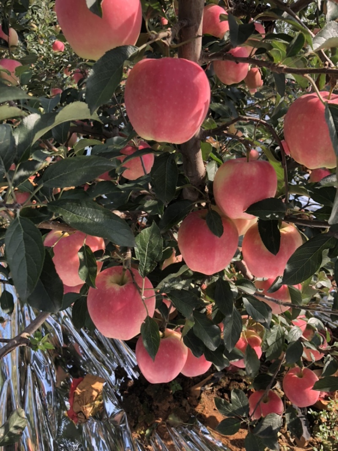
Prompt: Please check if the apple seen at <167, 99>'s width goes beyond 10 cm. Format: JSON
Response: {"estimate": false}

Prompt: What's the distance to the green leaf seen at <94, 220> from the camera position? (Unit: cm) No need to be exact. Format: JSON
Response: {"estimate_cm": 46}

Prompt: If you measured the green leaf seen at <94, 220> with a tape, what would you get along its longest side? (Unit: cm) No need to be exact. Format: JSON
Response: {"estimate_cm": 8}

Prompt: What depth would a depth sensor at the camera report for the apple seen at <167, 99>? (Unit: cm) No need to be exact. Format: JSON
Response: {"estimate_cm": 48}

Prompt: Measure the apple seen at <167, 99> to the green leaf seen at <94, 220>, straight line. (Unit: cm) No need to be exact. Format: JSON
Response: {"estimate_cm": 14}

